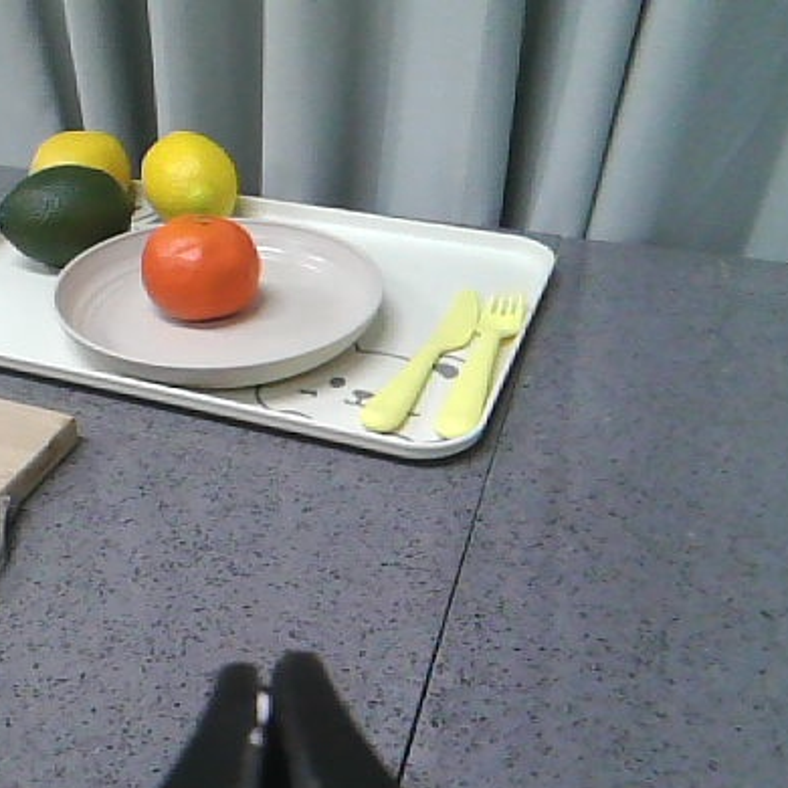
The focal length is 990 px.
Query: Hey, how wide's the orange at column 199, row 261? Tell me briefly.
Result: Maybe 6.9 centimetres.
